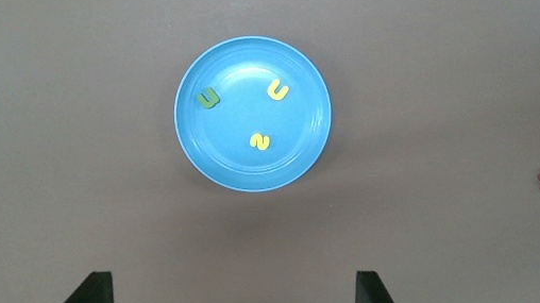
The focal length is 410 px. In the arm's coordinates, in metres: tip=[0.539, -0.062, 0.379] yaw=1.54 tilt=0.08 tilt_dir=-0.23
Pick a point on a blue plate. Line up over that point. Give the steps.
Blue plate: pixel (250, 131)
Going straight down, the gripper lands at: (258, 123)
Gap right in the picture ≈ -0.011 m
Gap up in the picture ≈ -0.009 m
Picture right, in the arm's axes = (cos(yaw), sin(yaw)) = (cos(1.54), sin(1.54)) = (0.031, 1.000)
Picture up, in the arm's axes = (-sin(yaw), cos(yaw)) = (-1.000, 0.031)
Move = gap right × picture right + gap up × picture up = -0.011 × (0.031, 1.000) + (-0.009) × (-1.000, 0.031) = (0.009, -0.011) m
New position = tip + move = (0.539, -0.062) + (0.009, -0.011) = (0.548, -0.073) m
Length of the move = √(0.009² + (-0.011)²) = 0.014 m
Lined up to begin with (within 0.02 m)? 0.014 < 0.02, so yes
